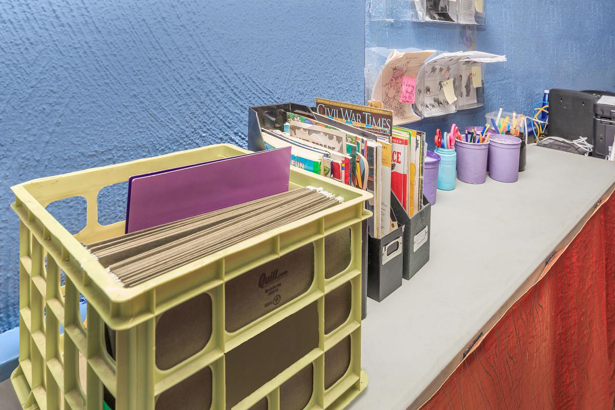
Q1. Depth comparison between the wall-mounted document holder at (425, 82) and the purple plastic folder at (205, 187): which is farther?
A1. That would be the wall-mounted document holder.

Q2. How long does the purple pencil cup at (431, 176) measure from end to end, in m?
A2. It's 0.120 meters long.

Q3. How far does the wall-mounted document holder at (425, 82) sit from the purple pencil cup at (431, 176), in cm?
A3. Just about 31.0 centimeters.

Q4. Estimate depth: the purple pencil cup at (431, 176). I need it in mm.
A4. Approximately 1334 millimeters.

